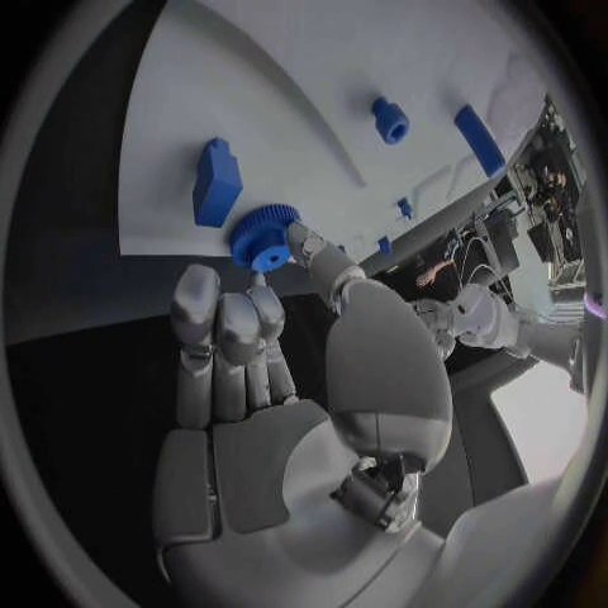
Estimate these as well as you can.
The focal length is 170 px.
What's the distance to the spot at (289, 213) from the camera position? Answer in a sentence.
That's 11.4 centimeters.

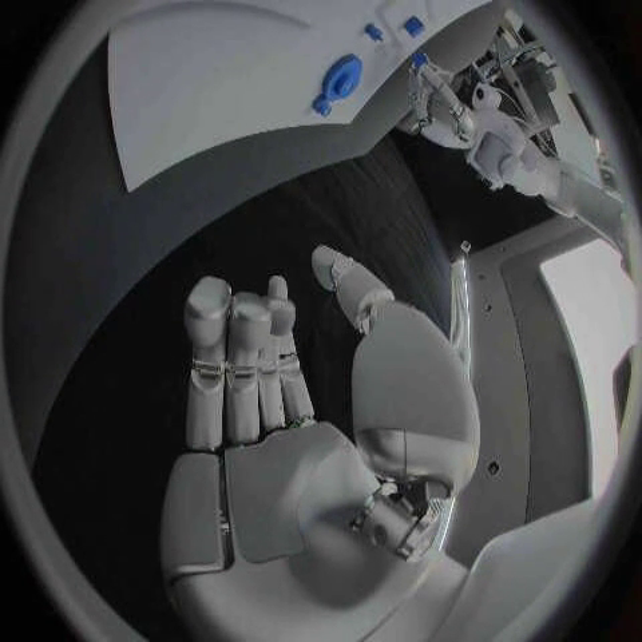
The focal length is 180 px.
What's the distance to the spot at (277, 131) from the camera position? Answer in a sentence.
That's 18.9 centimeters.

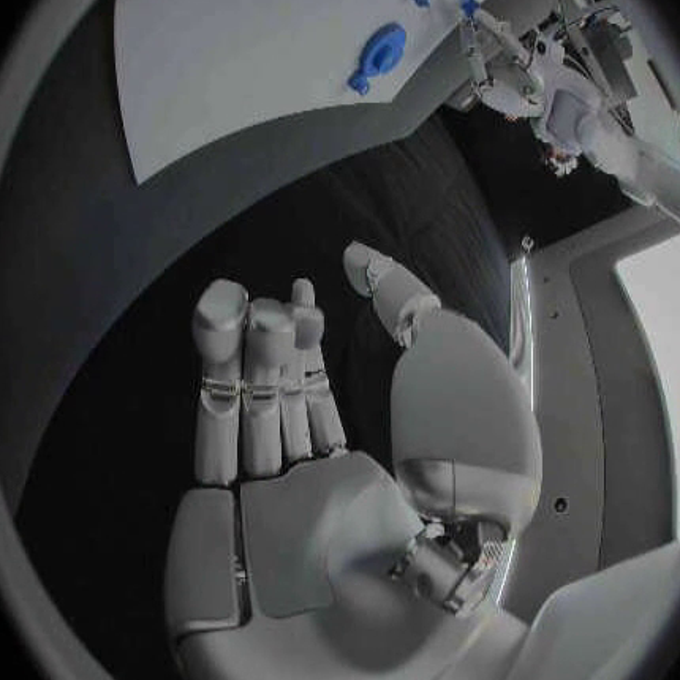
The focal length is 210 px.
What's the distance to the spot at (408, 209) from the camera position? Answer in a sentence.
That's 109.5 centimeters.

